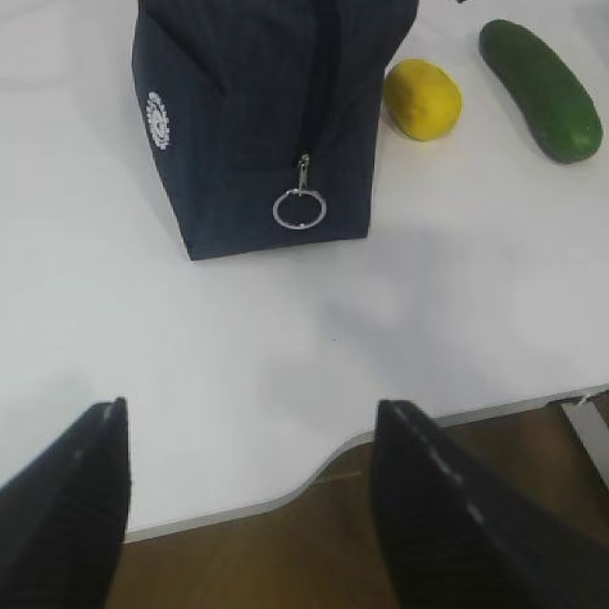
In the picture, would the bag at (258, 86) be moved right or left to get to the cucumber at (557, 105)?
Right

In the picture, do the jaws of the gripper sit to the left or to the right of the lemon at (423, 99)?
Left

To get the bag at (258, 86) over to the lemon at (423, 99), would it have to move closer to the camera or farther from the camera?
Farther

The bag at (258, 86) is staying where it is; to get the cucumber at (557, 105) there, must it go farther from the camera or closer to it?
Closer

